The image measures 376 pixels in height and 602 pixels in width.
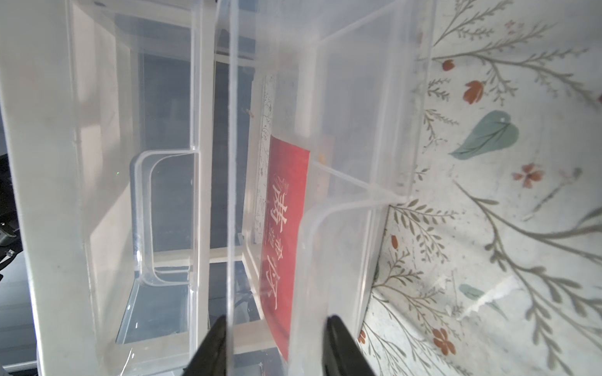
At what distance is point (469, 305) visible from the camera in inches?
5.97

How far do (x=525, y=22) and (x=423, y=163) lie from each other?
3.12 inches

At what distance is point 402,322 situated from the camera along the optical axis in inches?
7.68

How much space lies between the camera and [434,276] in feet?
0.565

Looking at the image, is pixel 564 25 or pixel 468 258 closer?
pixel 564 25

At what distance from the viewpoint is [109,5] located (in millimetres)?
131

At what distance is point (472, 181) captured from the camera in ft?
0.492

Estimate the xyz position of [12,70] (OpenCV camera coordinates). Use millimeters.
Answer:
(-136, -52, 111)

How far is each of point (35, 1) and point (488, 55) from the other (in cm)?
22.4

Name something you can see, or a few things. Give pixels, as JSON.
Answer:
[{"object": "red postcard", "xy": [284, 227]}]

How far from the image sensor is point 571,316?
0.115m

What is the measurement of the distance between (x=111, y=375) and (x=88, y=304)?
55 mm

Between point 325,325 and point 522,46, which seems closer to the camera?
point 325,325

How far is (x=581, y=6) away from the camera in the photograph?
0.111 m

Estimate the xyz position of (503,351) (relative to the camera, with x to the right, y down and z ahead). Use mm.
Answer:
(98, 74, 137)

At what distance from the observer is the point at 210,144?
0.517 feet

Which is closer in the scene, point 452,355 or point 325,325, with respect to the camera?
point 325,325

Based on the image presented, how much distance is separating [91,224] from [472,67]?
23.3 centimetres
